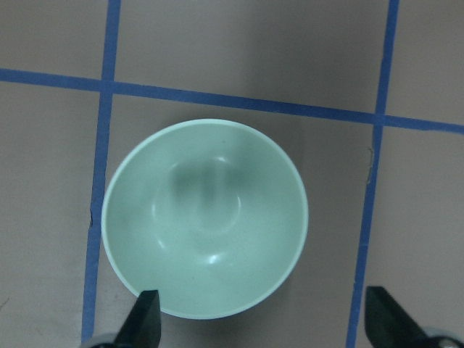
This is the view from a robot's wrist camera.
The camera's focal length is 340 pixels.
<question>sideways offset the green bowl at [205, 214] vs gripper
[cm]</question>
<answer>left: 3.8 cm</answer>
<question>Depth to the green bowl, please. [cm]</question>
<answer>29.0 cm</answer>
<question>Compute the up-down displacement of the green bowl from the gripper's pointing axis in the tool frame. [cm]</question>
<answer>up: 0.9 cm</answer>
